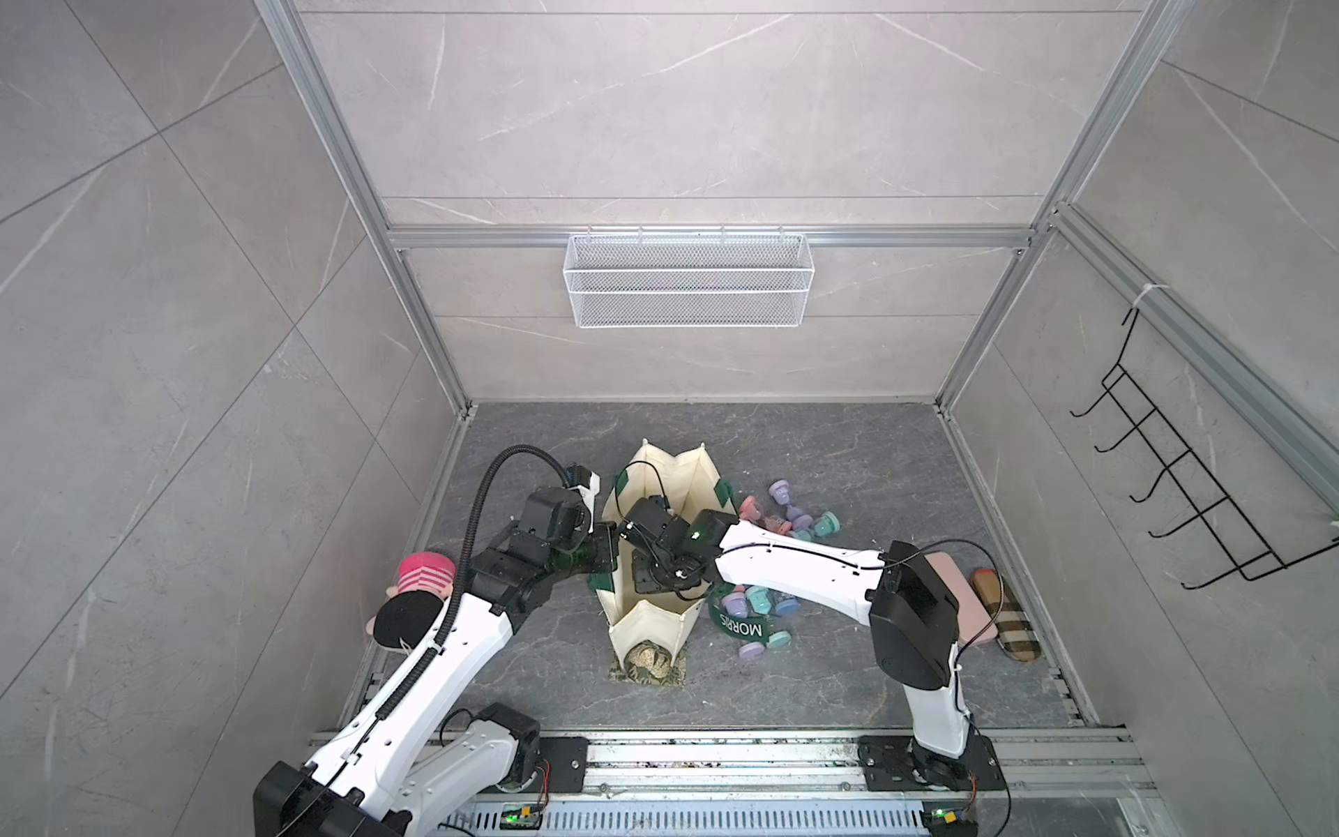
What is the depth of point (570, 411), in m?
1.22
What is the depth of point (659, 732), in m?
0.80
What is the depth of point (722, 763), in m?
0.77
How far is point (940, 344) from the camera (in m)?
1.16
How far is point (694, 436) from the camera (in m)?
1.17
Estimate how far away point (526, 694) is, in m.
0.82
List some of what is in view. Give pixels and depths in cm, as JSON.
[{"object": "aluminium base rail", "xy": [617, 780], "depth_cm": 74.3}, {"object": "white wire mesh basket", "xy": [773, 282], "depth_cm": 91.1}]
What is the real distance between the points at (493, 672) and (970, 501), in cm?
98.2
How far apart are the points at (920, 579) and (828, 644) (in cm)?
42.7
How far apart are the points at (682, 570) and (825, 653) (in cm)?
41.1
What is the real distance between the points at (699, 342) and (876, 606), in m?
0.78
